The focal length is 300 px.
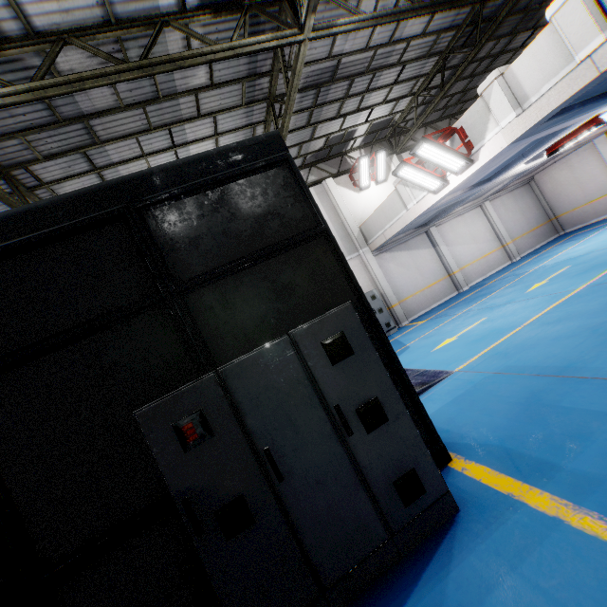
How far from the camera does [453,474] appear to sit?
10.9 ft

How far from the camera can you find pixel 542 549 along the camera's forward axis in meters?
2.16

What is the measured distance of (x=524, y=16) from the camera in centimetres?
1223

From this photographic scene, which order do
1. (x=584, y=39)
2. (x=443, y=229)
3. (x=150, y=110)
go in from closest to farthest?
(x=584, y=39)
(x=150, y=110)
(x=443, y=229)

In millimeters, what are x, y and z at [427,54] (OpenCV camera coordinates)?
(4677, -9408, 11469)

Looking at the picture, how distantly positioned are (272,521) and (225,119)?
10.8 metres

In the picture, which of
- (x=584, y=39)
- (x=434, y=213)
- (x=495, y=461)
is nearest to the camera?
(x=495, y=461)

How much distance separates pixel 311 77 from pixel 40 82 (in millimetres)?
7431

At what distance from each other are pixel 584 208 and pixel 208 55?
19905 mm

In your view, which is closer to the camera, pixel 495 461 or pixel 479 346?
pixel 495 461

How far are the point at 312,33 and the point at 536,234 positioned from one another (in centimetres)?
1703

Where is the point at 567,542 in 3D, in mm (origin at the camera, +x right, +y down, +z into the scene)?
(1855, 1675, 2131)

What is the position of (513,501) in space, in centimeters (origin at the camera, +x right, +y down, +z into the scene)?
(183, 172, 264)

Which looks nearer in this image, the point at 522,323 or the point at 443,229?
the point at 522,323

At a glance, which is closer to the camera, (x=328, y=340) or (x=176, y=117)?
(x=328, y=340)

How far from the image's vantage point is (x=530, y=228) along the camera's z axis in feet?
57.3

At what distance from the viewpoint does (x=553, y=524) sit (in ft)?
7.51

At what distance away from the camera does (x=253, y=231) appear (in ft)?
11.7

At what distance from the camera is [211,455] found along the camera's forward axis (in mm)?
2439

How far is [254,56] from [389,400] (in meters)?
9.44

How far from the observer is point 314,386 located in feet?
9.00

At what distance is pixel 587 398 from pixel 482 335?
4.10m

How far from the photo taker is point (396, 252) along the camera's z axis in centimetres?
1523
